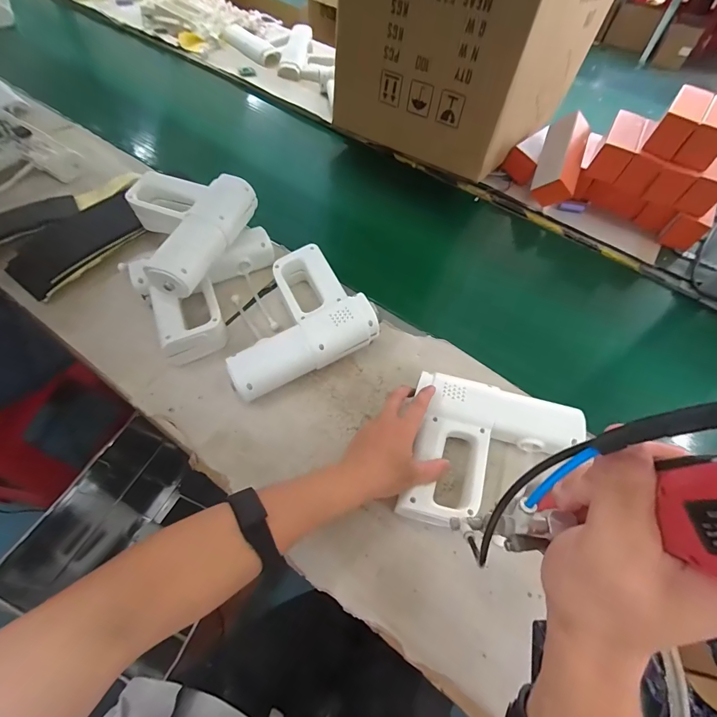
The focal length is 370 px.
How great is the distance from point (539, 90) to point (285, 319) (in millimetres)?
698

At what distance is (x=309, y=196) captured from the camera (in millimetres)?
881

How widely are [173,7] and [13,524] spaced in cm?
164.5

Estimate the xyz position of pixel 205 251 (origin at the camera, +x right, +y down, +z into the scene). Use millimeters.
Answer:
(-214, -149, 513)

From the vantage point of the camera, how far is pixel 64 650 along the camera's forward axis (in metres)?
0.233

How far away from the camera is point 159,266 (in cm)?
47.5

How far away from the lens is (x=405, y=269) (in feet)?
2.763

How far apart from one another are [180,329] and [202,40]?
1.156 meters

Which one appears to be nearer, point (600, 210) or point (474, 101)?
point (474, 101)

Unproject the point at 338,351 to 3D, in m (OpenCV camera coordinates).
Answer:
(-0.027, -0.009, 0.517)

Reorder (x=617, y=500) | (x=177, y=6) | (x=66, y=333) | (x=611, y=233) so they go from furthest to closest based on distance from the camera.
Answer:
(x=177, y=6) → (x=611, y=233) → (x=66, y=333) → (x=617, y=500)

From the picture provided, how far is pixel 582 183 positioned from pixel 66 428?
1.680m

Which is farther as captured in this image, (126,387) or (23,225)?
(23,225)

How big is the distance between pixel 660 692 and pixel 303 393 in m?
0.490

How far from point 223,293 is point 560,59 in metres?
0.816

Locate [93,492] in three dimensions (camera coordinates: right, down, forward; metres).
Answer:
(-0.609, 0.309, 0.849)

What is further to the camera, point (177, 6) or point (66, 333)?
point (177, 6)

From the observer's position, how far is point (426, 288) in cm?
86.9

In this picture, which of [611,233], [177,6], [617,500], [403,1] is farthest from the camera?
[177,6]

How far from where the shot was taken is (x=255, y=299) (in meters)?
0.591

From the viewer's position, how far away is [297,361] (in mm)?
493

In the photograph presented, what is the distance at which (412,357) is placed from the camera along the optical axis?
555 millimetres

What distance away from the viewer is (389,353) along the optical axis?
0.555 m
